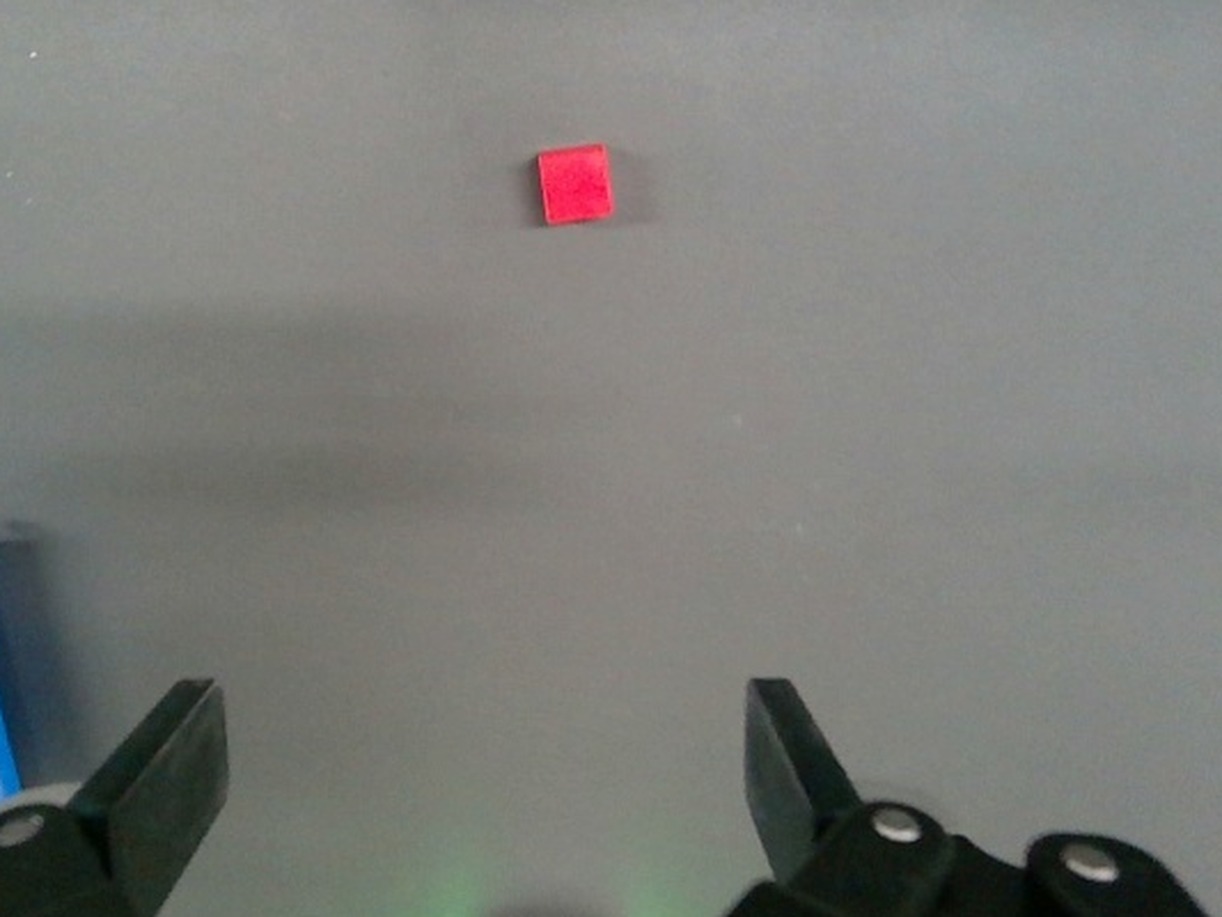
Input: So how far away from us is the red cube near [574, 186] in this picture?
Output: 0.472 metres
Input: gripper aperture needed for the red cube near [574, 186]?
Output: 0.038 metres
